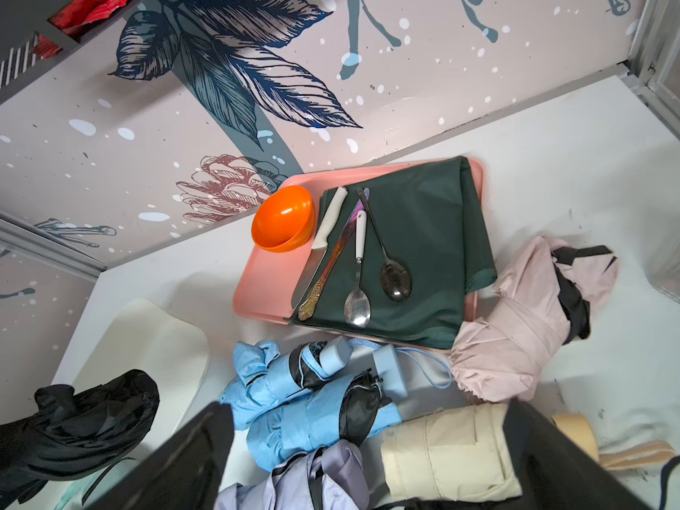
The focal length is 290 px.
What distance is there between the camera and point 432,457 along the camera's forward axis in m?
0.237

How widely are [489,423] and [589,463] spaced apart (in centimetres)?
19.7

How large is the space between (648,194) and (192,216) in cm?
79.1

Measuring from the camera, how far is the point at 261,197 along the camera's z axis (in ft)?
2.090

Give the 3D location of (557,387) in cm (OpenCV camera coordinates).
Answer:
(21.1, 11.9, 25.9)

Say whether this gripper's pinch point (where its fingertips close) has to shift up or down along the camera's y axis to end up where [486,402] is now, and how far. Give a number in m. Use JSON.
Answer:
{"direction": "down", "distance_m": 0.075}

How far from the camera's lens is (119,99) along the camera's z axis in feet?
1.599

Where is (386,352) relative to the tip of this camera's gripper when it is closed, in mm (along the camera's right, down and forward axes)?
(44, 50, 216)

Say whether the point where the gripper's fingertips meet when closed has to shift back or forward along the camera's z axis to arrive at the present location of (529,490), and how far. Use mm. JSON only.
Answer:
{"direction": "back", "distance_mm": 18}

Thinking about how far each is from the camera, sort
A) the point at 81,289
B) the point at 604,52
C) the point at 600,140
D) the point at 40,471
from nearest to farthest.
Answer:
the point at 40,471, the point at 600,140, the point at 604,52, the point at 81,289

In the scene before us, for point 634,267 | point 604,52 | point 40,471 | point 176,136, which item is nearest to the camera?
point 40,471

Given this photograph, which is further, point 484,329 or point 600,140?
point 600,140

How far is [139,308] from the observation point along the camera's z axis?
519mm

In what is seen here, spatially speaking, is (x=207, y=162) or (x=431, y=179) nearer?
(x=431, y=179)

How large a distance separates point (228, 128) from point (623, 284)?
0.602 metres

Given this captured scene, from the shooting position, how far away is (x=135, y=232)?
0.728 metres

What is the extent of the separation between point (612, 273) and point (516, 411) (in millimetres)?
263

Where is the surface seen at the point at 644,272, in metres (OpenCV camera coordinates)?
(0.312, 0.017, 0.265)

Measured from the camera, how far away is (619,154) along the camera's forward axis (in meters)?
0.326

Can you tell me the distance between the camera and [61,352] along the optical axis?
0.729 metres

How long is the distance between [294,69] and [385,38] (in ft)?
0.475

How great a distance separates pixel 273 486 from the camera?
28.1 cm

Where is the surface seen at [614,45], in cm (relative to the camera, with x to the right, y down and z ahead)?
(41.6, -29.7, 39.2)

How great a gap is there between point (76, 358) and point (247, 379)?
0.531 metres

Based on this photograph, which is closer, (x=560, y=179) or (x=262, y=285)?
(x=560, y=179)

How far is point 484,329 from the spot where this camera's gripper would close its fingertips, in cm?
21.4

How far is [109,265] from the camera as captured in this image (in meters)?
0.825
